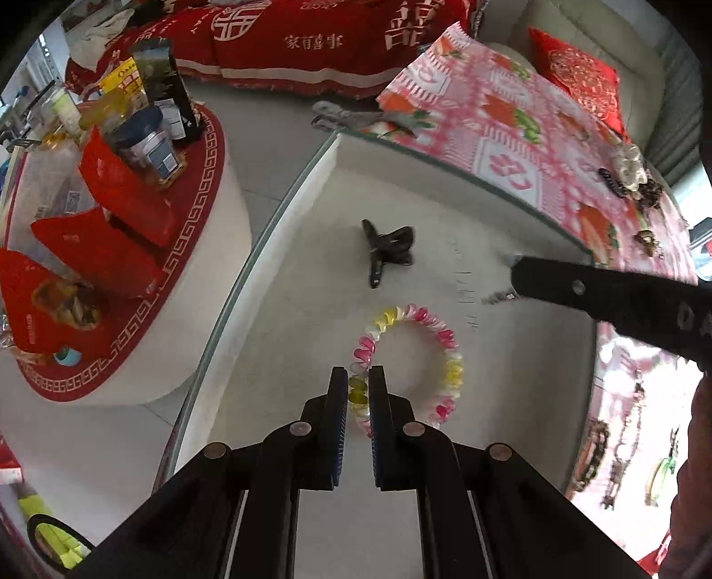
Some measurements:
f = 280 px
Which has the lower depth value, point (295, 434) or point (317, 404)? In this photo, of point (295, 434) and point (317, 404), the one closer to the camera is point (295, 434).
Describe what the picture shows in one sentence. A black gripper reaches over a white tray holding a colourful beaded ring and a small black clip, with a strawberry-print cloth and a round red-topped table full of packages nearby.
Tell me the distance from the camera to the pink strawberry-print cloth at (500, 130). The photo places the pink strawberry-print cloth at (500, 130) at a depth of 23.7 cm.
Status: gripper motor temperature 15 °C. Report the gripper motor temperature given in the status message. The gripper motor temperature is 15 °C.
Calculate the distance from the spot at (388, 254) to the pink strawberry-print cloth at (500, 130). The Euclidean distance from the spot at (388, 254) to the pink strawberry-print cloth at (500, 130) measures 22.4 cm.
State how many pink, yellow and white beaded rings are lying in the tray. There is one beaded ring in the tray.
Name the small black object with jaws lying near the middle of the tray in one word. Clip
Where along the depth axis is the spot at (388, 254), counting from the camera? The camera depth at the spot at (388, 254) is 15.3 cm.
